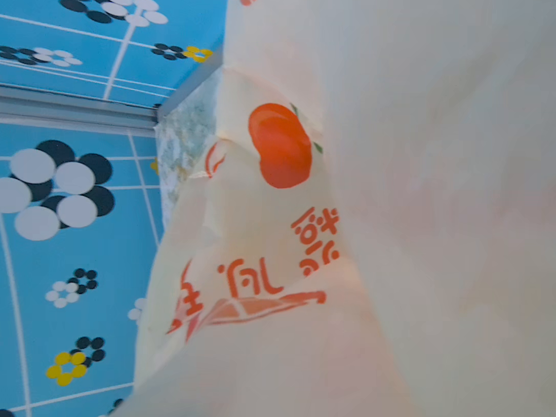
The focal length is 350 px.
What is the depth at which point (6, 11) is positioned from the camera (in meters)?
0.423

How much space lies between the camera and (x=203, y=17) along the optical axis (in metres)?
0.400

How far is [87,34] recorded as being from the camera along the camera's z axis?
1.485ft

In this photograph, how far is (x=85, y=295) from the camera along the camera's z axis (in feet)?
2.079

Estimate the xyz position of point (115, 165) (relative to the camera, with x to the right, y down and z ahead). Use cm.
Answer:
(-25.5, -6.4, 67.0)

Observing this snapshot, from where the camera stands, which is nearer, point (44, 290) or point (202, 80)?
point (202, 80)

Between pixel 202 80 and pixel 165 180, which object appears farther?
pixel 165 180

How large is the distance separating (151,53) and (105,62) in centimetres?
6.9

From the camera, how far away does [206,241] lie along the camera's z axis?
22.0 centimetres

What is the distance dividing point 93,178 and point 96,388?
12.30 inches

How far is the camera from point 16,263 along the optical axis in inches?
23.65

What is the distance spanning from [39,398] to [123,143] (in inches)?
14.92

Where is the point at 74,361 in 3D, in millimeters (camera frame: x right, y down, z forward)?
(-296, 222, 618)

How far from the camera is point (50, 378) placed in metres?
0.603

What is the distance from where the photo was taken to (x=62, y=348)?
613 mm

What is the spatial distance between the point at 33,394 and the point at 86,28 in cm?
47.7

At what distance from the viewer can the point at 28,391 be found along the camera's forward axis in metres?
0.591

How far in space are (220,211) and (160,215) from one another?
1.668ft

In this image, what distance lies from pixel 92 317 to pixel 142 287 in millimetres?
77

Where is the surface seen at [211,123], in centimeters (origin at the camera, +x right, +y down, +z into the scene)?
(-6.8, -8.9, 42.7)
